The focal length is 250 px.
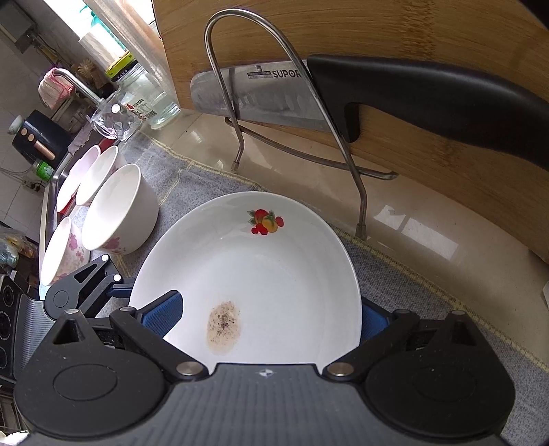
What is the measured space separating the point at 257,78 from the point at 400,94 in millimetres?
95

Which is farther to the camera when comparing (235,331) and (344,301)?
(235,331)

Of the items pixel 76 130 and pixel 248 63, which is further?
pixel 76 130

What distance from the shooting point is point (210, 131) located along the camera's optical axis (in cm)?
31.9

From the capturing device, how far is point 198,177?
273 mm

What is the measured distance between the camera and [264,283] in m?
0.18

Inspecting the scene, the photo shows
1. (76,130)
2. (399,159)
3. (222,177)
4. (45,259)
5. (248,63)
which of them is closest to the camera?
(399,159)

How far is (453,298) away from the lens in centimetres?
12.5

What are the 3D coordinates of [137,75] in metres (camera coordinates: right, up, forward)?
(-0.212, 0.262, 0.324)

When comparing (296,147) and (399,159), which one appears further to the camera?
(296,147)

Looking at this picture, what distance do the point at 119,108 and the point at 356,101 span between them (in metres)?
0.49

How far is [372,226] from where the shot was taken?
171mm

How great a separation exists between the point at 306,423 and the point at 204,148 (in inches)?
12.31

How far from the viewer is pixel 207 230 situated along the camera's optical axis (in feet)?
0.68

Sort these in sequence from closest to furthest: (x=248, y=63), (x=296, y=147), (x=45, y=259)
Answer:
(x=248, y=63), (x=296, y=147), (x=45, y=259)

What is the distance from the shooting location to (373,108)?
104mm

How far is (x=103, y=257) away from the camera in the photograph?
217 mm

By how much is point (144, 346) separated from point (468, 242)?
188mm

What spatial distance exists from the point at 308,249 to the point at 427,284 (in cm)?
8.2

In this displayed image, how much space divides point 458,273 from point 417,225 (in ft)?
0.15

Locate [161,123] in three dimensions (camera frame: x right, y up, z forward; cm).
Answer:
(-18.8, 19.8, 40.3)

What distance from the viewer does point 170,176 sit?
300mm

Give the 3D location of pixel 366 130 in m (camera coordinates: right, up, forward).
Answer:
(0.052, 0.054, 0.119)
